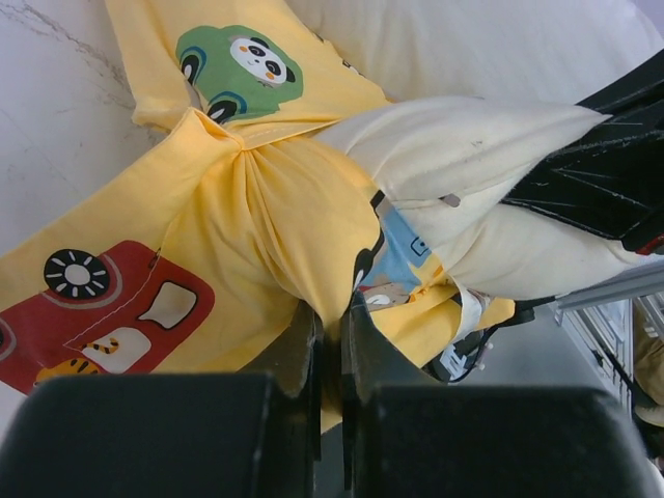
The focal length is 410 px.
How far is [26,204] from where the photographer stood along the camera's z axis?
289 mm

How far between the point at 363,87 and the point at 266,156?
3.94 inches

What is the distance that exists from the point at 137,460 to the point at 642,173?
0.716 ft

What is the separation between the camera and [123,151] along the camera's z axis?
1.140 ft

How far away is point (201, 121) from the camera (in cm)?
12.9

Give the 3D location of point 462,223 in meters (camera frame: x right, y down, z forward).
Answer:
(0.048, -0.010, 0.157)

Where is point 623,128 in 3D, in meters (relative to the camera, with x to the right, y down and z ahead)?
(0.117, -0.050, 0.165)

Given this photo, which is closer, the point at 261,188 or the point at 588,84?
the point at 261,188

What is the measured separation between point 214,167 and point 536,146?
0.403 feet

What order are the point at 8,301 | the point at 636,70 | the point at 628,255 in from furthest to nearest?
the point at 628,255 → the point at 636,70 → the point at 8,301

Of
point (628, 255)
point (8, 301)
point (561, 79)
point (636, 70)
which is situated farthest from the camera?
point (561, 79)

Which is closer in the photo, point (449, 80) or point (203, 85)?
point (203, 85)

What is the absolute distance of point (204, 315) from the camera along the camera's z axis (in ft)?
0.449

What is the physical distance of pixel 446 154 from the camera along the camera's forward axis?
146mm

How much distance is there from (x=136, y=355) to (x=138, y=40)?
172 mm

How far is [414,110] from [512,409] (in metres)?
0.138

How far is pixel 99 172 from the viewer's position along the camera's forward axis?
328mm

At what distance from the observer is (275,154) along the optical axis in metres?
0.141

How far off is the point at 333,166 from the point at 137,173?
62 millimetres

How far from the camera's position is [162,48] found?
211 millimetres

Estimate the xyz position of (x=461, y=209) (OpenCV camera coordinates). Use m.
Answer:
(0.046, -0.015, 0.151)

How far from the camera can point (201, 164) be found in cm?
12.5

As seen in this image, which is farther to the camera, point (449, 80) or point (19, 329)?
point (449, 80)
